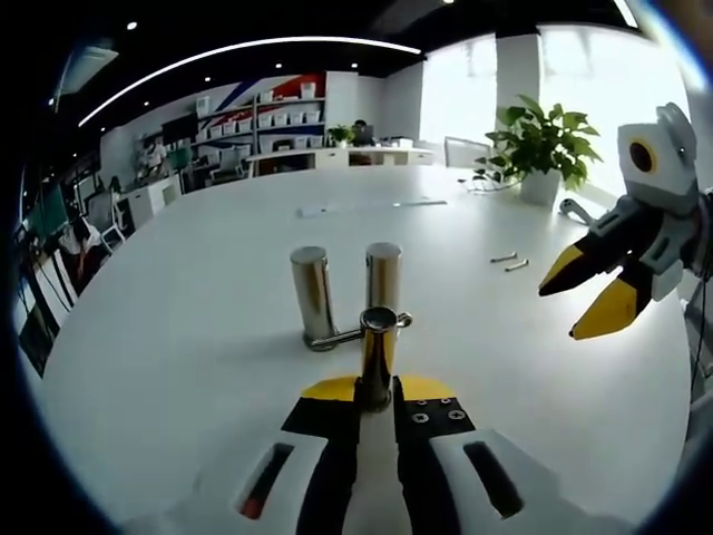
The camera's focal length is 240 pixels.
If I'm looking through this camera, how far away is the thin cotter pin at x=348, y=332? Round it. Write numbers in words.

Sixteen centimetres

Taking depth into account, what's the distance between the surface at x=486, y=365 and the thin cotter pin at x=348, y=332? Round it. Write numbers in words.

Ten centimetres

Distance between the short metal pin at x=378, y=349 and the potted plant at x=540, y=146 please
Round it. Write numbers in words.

Seventy-five centimetres

